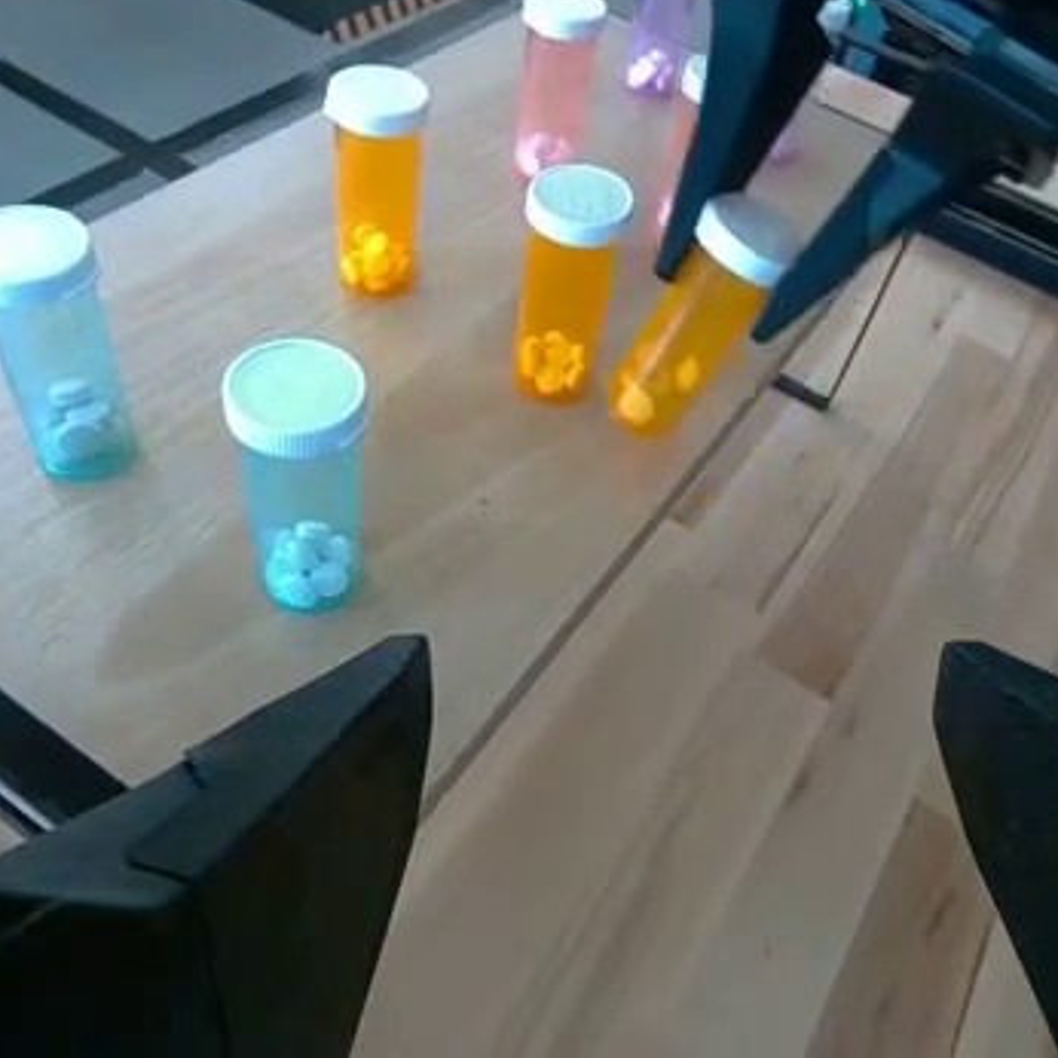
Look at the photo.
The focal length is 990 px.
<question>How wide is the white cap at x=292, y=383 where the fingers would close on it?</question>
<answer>2.6 centimeters.</answer>
